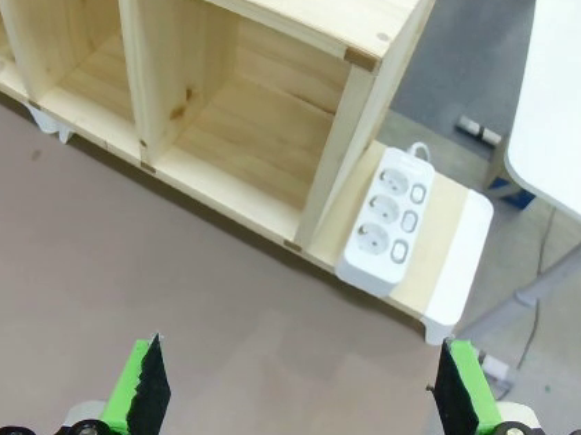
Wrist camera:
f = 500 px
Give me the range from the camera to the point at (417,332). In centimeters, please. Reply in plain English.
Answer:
Looking through the camera, the point at (417,332) is about 58.1 centimeters away.
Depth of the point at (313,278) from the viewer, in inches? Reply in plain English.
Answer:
From where the picture was taken, the point at (313,278) is about 23.4 inches away.
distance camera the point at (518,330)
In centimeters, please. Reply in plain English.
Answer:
The estimated depth of the point at (518,330) from the camera is 164.6 centimeters.
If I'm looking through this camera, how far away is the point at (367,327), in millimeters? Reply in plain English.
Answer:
From where the picture was taken, the point at (367,327) is about 574 millimeters away.
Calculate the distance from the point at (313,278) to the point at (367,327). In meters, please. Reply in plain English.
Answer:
distance from the point at (313,278) to the point at (367,327) is roughly 0.088 meters
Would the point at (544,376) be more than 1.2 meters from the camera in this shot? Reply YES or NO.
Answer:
YES.
